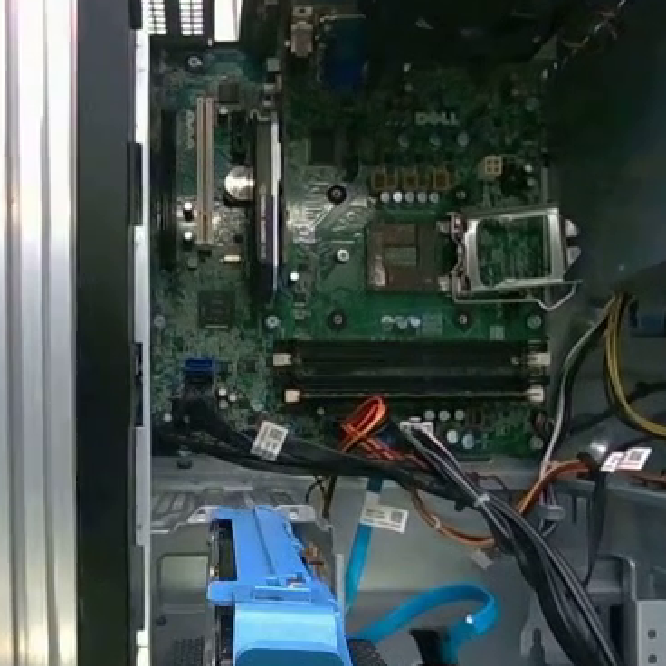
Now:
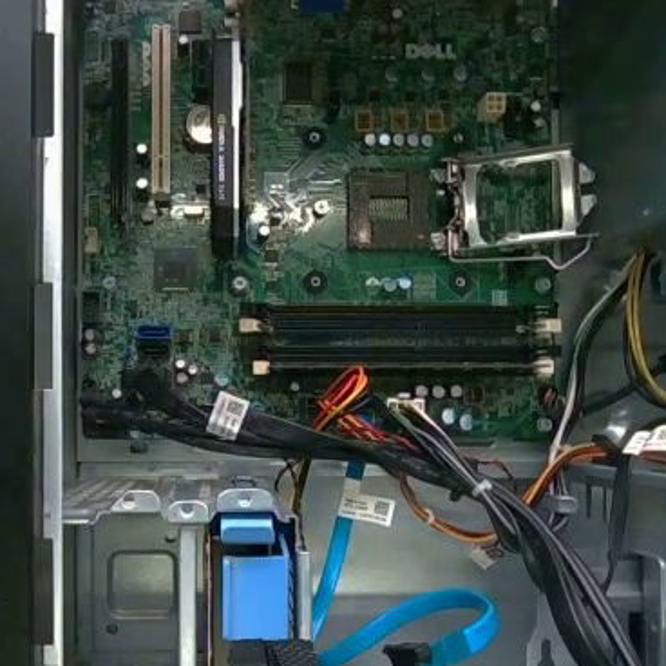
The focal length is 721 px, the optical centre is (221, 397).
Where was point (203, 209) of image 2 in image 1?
[241, 257]
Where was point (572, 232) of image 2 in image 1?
[560, 279]
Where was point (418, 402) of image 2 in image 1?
[427, 425]
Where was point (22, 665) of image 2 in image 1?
[121, 645]
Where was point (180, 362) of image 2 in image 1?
[221, 391]
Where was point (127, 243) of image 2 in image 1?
[175, 287]
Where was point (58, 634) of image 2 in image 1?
[147, 621]
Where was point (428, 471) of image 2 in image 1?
[435, 485]
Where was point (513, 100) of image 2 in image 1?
[508, 162]
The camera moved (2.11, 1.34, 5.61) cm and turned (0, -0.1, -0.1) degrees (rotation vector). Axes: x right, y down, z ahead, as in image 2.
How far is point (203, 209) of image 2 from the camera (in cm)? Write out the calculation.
Same point in image 1: (241, 257)
Lens distortion: small
Without the rotation = (241, 257) rotated by (0, 0.1, 0.1) degrees = (243, 257)
Disparity in y = 257 - 209 = 48 px
Pixels from centre = 257 - 397 = -140 px
Depth = (focal length × move down - pixels from centre × move ahead) / disparity = (721 × 1.34 - (-140) × 5.61) / 48 = (966.14 - (-785.4)) / 48 = 1751.54 / 48 = 36.5 cm
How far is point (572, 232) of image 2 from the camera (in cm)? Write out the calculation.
Same point in image 1: (560, 279)
Lens distortion: small
Without the rotation = (560, 279) rotated by (0, 0.1, 0.1) degrees = (562, 279)
Disparity in y = 279 - 232 = 47 px
Pixels from centre = 279 - 397 = -118 px
Depth = (focal length × move down - pixels from centre × move ahead) / disparity = (721 × 1.34 - (-118) × 5.61) / 47 = (966.14 - (-661.98)) / 47 = 1628.12 / 47 = 34.6 cm
